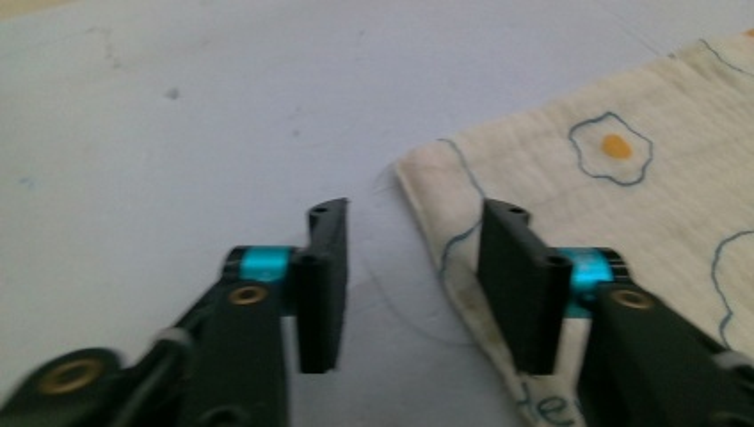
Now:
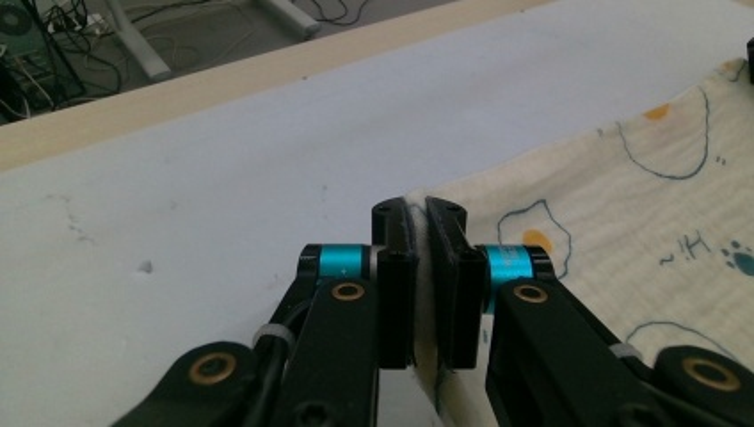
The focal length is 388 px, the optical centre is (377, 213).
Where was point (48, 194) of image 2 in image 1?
[91, 27]
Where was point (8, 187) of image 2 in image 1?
[57, 19]
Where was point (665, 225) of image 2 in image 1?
out of view
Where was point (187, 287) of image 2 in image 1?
[209, 113]
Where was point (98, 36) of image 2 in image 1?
out of view
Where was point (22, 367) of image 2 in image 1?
[56, 165]
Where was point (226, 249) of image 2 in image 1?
[252, 83]
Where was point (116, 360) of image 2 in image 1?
[136, 168]
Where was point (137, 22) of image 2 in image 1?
out of view
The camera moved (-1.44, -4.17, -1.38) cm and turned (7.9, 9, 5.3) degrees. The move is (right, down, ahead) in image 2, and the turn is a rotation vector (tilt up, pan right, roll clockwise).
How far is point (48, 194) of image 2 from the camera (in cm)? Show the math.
Match in image 1: (91, 27)
Lens distortion: small
With the camera's turn undone = (91, 27) rotated by (-7.9, -9, -5.3) degrees = (-12, 100)
Shift in y = 100 - 194 = -94 px
Pixels from centre = 100 - 213 = -113 px
Depth = (focal length · move down - pixels from centre · move ahead) / shift = (388 · (-4.17) - (-113) · (-1.38)) / (-94) = (-1617.96 - 155.94) / (-94) = -1773.9 / (-94) = 18.9 cm
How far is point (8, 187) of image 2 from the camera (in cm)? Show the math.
Match in image 1: (57, 19)
Lens distortion: small
With the camera's turn undone = (57, 19) rotated by (-7.9, -9, -5.3) degrees = (-55, 92)
Shift in y = 92 - 187 = -95 px
Pixels from centre = 92 - 213 = -121 px
Depth = (focal length · move down - pixels from centre · move ahead) / shift = (388 · (-4.17) - (-121) · (-1.38)) / (-95) = (-1617.96 - 166.98) / (-95) = -1784.94 / (-95) = 18.8 cm
